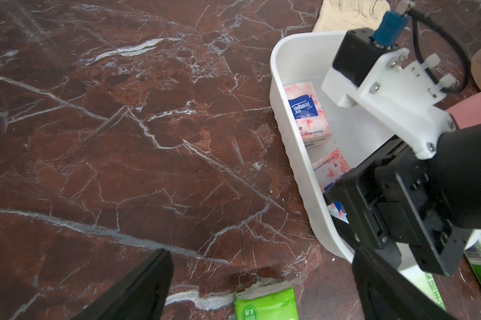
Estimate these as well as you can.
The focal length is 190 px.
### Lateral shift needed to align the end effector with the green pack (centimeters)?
0.2 cm right

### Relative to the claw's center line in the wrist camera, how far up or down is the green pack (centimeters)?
8.5 cm down

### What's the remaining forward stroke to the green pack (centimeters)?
2.1 cm

